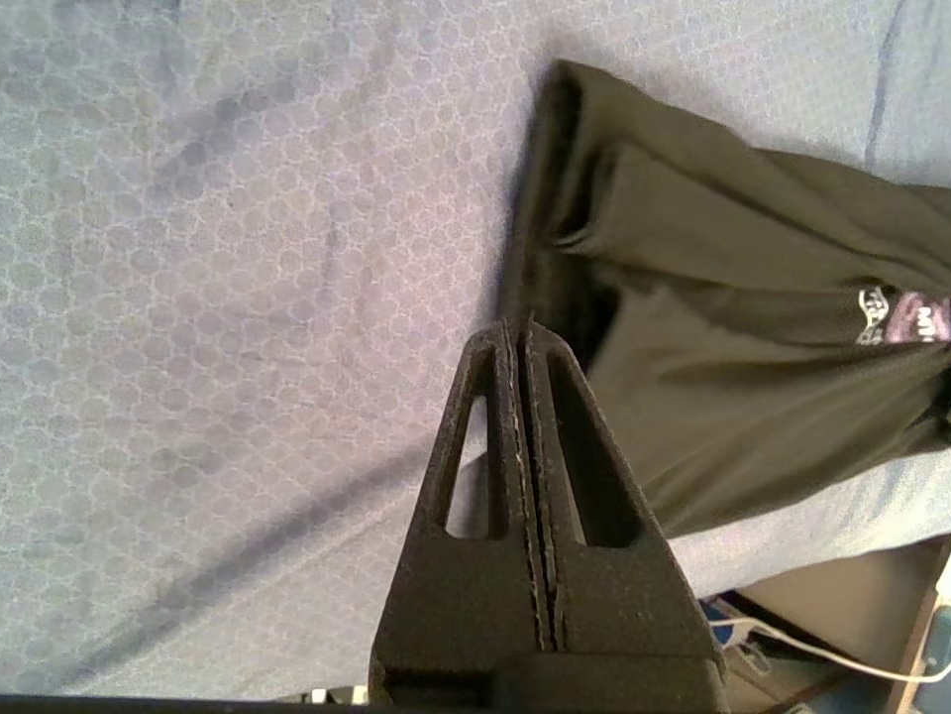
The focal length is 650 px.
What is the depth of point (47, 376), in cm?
16.3
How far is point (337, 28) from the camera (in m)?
0.18
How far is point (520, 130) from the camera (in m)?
0.22
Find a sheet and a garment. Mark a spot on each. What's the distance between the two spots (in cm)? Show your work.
Sheet: at (167, 194), depth: about 17.4 cm
Garment: at (709, 251), depth: about 27.7 cm
Offset across the image: about 18.7 cm
Depth offset = 27.7 - 17.4 = 10.3 cm
Straight-line distance = sqrt(offset across the image^2 + depth offset^2) = sqrt(18.7^2 + 10.3^2) = 21.3 cm
